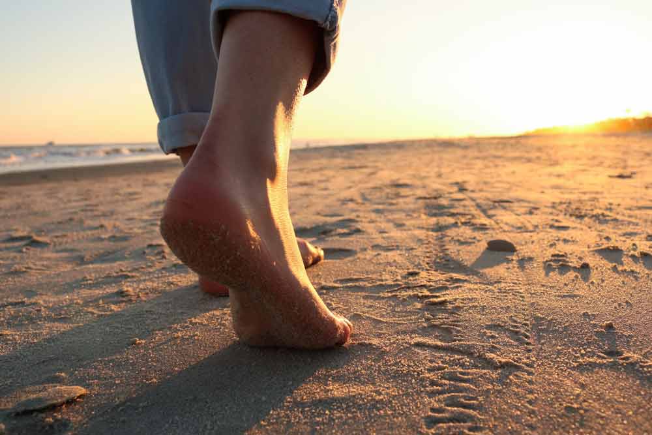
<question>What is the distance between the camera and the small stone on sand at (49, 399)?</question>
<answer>0.578 m</answer>
